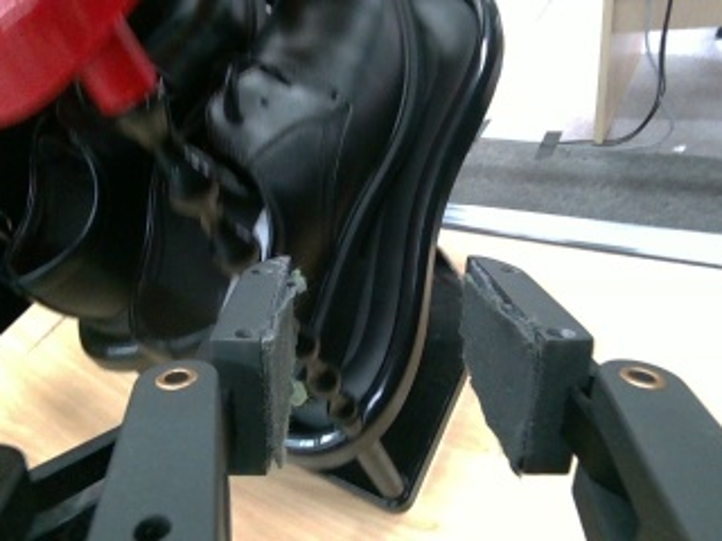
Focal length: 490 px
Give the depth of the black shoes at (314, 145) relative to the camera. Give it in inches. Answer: The depth is 9.1 inches.
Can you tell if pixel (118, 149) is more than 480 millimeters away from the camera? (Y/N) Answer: N
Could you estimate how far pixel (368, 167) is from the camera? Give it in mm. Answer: 258 millimeters from the camera.
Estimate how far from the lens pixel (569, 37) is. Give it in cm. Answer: Close to 192.8 centimeters.
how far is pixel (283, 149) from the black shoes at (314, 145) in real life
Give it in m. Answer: I get 0.018 meters.
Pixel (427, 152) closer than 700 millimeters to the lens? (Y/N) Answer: Y
